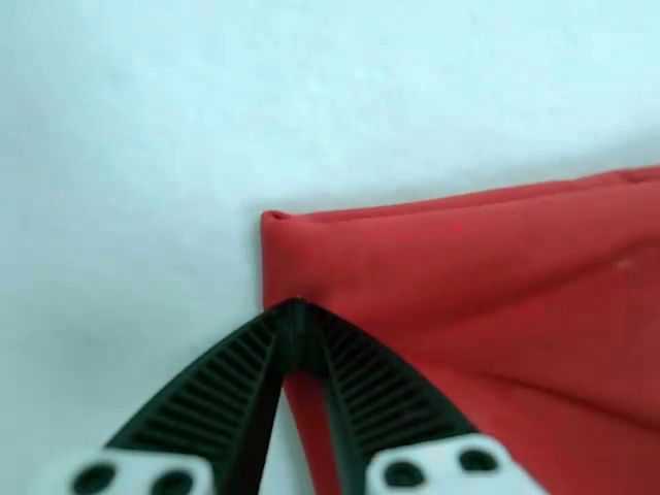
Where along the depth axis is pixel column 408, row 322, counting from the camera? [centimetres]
12.4 cm
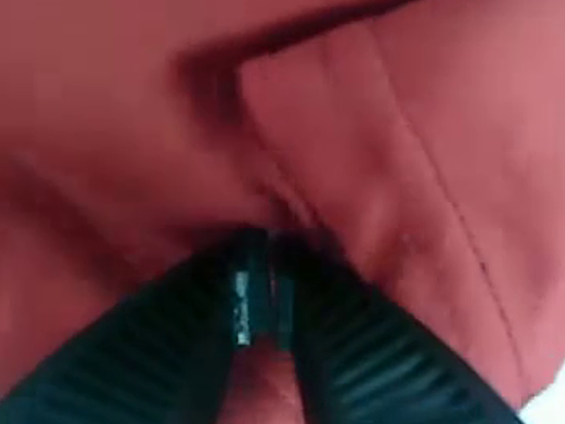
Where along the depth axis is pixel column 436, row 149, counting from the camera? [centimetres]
11.8 cm
